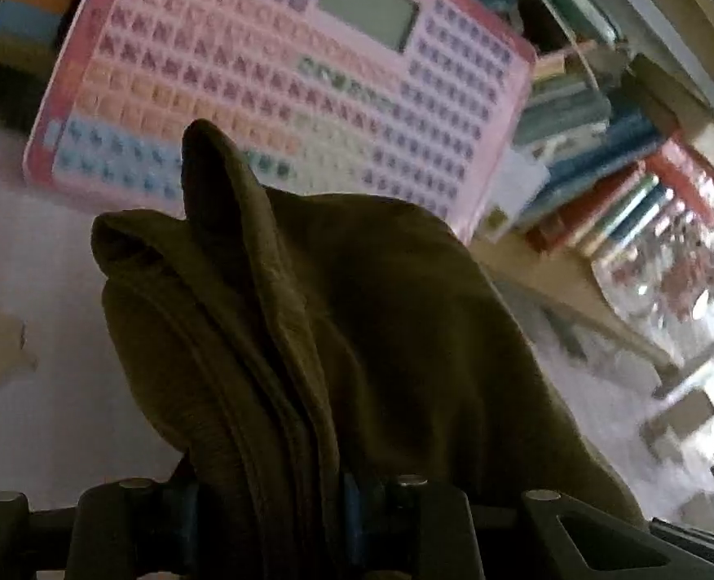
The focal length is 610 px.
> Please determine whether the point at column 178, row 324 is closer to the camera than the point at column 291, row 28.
yes
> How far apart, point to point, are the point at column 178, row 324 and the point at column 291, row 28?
9.9 in
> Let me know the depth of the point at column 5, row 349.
8.4 in
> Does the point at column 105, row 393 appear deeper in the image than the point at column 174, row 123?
no
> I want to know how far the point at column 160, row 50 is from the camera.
11.4 in
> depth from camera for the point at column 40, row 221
10.6 in
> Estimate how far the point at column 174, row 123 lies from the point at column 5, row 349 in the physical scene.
6.1 in
